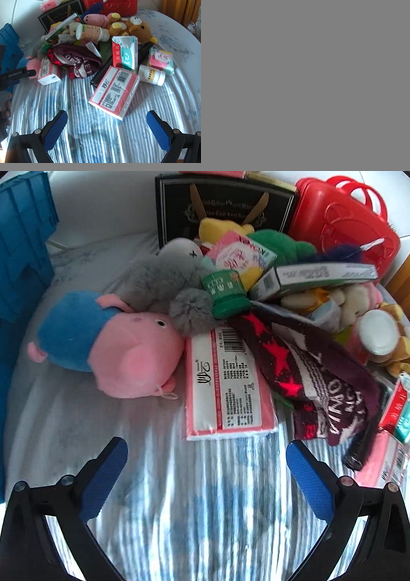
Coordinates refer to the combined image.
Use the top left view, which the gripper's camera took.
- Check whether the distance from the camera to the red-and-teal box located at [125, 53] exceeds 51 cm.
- no
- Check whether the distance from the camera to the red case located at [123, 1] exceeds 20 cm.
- yes
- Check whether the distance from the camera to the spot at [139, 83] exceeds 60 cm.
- no
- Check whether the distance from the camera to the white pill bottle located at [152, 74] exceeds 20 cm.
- yes
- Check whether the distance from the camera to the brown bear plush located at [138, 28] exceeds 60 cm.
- no
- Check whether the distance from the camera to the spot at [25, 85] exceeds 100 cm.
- no
